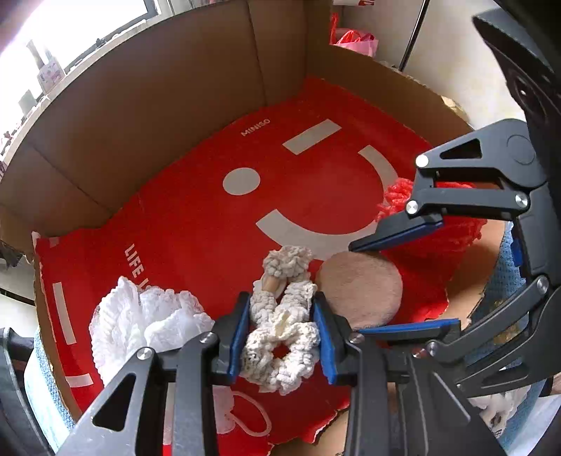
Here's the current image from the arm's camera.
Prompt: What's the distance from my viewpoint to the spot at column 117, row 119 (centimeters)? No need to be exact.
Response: 12 cm

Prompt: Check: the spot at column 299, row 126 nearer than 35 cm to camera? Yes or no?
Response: Yes

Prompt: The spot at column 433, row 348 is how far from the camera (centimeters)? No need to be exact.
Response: 7 cm

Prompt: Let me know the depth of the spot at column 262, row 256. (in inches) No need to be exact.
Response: 6 in

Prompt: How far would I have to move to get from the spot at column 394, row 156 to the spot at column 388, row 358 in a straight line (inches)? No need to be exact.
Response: 7 in

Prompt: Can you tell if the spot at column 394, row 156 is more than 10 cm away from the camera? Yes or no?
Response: Yes

